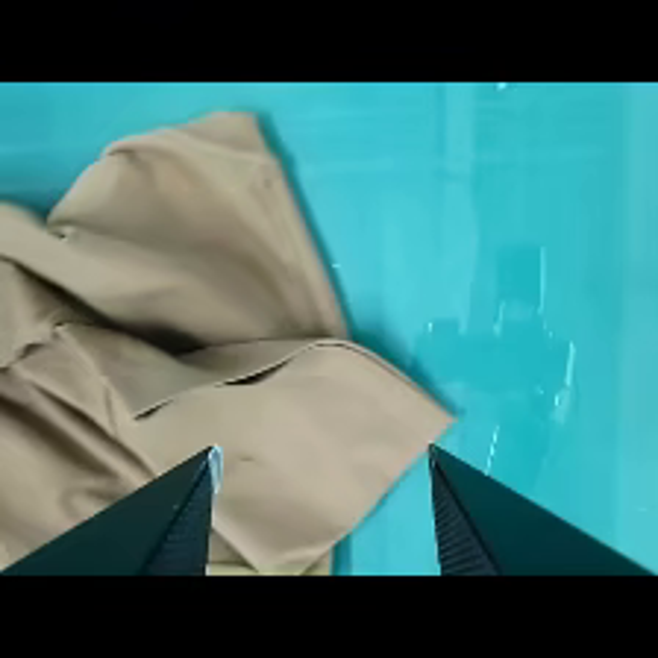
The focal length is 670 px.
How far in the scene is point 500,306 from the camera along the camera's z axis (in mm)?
337

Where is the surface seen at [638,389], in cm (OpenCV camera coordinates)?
(17.0, 1.1, 32.6)

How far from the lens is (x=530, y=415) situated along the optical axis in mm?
340

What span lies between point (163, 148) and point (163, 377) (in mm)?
123

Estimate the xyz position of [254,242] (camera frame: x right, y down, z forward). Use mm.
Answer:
(-17, -66, 360)

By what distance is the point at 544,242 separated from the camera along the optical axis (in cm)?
32.7

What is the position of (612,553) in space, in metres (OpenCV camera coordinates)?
(0.056, 0.032, 0.115)

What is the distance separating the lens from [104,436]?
40.1cm

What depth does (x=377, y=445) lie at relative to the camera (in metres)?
0.36

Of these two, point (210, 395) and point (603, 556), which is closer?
point (603, 556)

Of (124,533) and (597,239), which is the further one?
(597,239)

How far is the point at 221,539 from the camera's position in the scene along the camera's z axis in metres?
0.38

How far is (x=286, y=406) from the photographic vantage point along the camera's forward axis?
0.37 m

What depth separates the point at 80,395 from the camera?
15.67 inches

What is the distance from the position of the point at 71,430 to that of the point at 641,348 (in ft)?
1.03

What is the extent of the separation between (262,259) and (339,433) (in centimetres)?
10.2

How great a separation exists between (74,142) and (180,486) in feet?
0.99

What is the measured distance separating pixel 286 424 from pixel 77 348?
0.12m

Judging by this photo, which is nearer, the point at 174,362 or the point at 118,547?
the point at 118,547

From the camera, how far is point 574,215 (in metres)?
0.32

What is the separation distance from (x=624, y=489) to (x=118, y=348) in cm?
26.5
